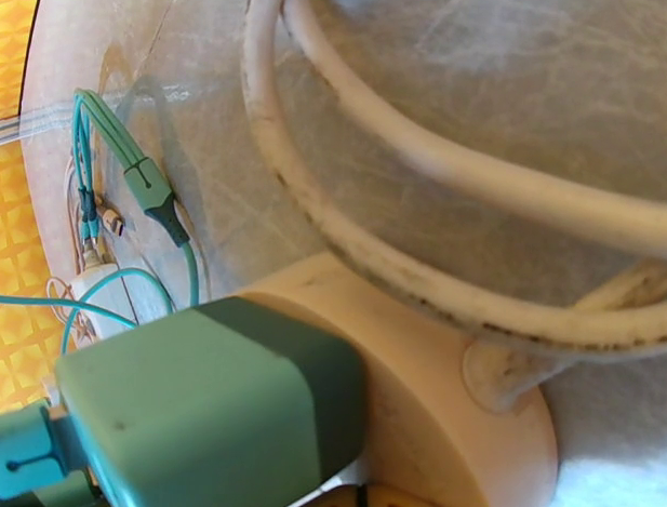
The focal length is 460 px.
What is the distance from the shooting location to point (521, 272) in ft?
0.266

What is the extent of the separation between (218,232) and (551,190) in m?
0.121

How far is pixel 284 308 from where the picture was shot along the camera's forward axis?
0.088m

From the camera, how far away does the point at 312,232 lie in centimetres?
12.1

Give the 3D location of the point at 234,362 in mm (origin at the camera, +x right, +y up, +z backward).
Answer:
(-16, -18, -72)

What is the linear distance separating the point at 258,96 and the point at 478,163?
1.87 inches

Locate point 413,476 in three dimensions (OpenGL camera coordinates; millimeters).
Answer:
(14, -41, -76)

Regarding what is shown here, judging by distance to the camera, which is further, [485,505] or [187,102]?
[187,102]

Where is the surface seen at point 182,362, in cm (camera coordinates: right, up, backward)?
(-2.6, -1.8, -7.2)

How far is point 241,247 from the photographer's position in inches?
5.88

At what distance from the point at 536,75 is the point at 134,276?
0.240 metres

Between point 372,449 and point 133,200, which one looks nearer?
point 372,449

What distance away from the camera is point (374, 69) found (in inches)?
3.57

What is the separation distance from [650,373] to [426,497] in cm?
4.8

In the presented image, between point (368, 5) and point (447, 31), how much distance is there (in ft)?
0.068

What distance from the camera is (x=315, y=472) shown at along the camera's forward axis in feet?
0.242

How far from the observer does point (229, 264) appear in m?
0.159

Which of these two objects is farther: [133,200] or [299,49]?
[133,200]

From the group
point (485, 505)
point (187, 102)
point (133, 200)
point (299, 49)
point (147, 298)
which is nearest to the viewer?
point (485, 505)

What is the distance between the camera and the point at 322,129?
0.107m

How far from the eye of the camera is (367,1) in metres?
0.086

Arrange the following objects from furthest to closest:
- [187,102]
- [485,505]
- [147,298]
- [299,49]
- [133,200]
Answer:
[147,298] → [133,200] → [187,102] → [299,49] → [485,505]

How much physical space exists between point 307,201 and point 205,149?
0.262 feet
